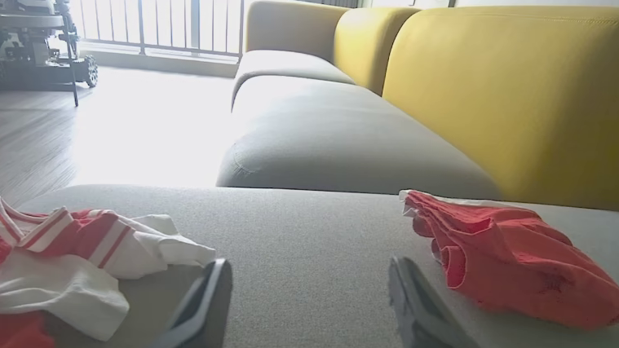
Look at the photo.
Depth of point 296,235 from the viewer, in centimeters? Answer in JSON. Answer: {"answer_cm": 41.1}
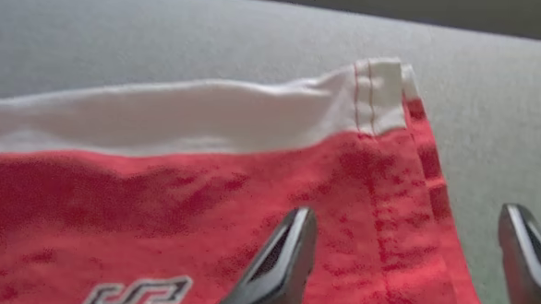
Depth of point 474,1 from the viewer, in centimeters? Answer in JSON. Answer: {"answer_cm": 34.0}
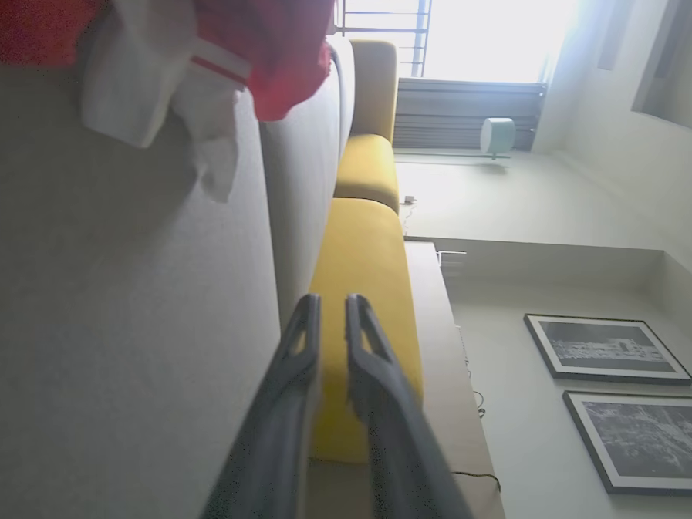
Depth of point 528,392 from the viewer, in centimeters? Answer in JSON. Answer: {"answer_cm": 152.7}
